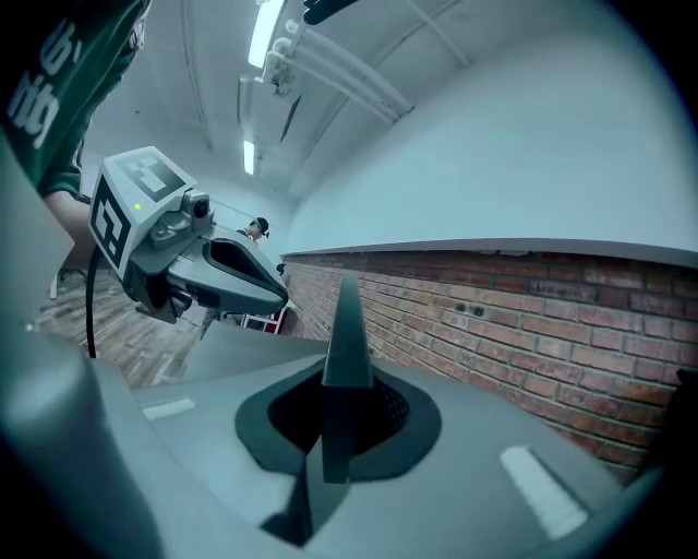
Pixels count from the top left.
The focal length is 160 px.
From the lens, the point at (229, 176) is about 3.43 m away.
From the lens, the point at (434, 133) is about 0.77 m away.
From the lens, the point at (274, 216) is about 4.17 m away.
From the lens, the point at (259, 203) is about 3.94 m away.
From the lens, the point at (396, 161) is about 1.04 m away.
